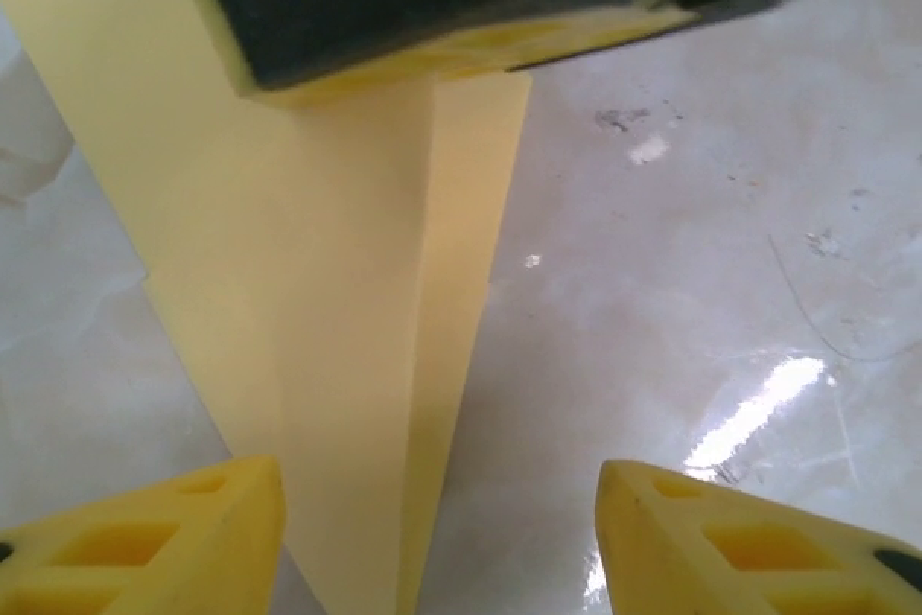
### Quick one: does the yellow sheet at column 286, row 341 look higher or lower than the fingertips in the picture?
higher

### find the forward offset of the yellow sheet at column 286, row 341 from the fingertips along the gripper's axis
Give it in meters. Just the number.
0.03

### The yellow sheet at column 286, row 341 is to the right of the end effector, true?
no

